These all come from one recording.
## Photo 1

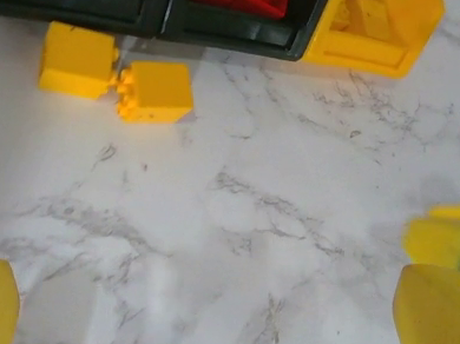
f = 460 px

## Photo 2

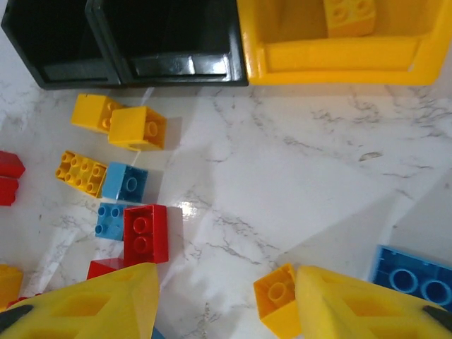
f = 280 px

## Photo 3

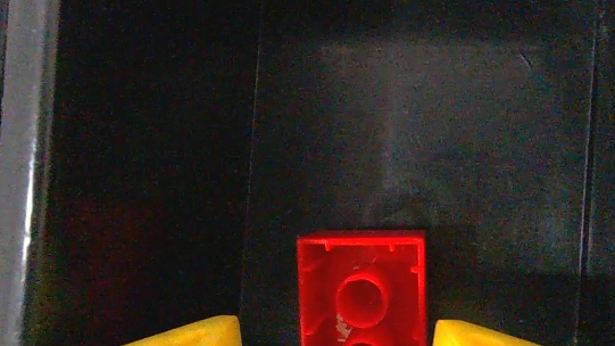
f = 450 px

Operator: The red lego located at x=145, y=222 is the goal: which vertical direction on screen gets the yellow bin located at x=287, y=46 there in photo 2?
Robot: down
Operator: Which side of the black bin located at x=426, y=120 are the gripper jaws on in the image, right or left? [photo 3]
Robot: left
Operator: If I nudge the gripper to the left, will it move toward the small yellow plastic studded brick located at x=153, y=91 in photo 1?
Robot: Yes.
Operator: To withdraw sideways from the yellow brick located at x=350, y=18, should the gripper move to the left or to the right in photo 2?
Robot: left
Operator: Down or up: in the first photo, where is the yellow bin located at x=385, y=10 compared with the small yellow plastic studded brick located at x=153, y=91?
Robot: up
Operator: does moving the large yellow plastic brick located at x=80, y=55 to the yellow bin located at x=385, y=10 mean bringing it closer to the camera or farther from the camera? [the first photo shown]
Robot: farther
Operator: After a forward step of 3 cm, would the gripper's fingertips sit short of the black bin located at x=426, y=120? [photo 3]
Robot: Yes.
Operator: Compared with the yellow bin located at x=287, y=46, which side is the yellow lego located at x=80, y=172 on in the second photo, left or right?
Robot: left
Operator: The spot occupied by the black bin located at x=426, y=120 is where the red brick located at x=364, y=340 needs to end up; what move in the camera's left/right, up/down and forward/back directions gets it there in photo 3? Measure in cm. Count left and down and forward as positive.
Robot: (-1.9, -5.6, 2.0)
